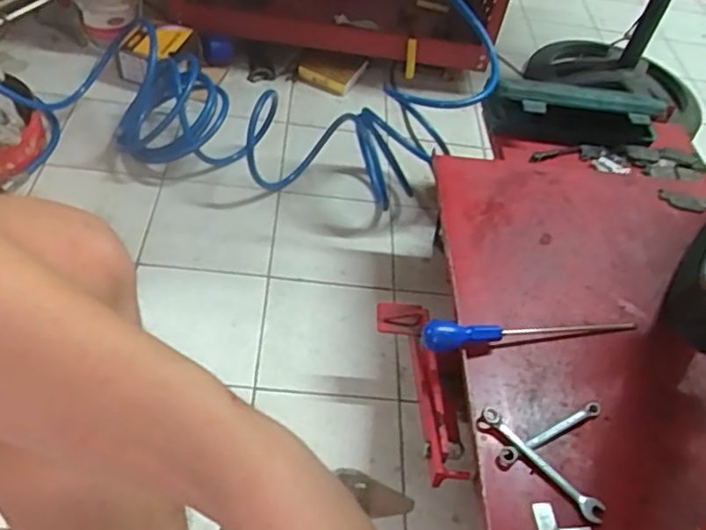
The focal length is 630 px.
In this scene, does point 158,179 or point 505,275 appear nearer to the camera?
point 505,275

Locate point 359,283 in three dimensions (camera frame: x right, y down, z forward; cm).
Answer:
(1.0, 2.9, 98.8)

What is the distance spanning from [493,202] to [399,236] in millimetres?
217

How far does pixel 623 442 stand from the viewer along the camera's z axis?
0.660m

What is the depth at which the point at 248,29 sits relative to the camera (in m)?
1.288

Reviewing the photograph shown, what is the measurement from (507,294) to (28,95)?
839mm

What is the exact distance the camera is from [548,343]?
0.724 m

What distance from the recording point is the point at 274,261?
3.291 ft

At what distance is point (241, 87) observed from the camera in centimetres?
129.4

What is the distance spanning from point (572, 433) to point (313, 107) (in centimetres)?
84.5

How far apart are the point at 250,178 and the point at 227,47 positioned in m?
0.362

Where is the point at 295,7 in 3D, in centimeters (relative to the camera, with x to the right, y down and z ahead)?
(-12.1, -54.3, 133.4)

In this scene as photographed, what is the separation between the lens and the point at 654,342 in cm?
74.2

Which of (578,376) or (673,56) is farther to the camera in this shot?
(673,56)

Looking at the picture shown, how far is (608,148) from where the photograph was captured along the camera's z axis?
968mm

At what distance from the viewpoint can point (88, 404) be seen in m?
0.218

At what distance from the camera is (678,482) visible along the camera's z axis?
2.084 ft

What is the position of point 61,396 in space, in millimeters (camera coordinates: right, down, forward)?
(-101, 45, 219)

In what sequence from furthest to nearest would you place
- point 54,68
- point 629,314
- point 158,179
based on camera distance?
point 54,68, point 158,179, point 629,314

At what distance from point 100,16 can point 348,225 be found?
0.651m

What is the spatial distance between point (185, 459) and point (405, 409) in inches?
26.02

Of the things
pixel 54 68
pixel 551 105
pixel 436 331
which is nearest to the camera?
pixel 436 331

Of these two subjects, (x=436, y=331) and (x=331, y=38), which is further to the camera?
(x=331, y=38)
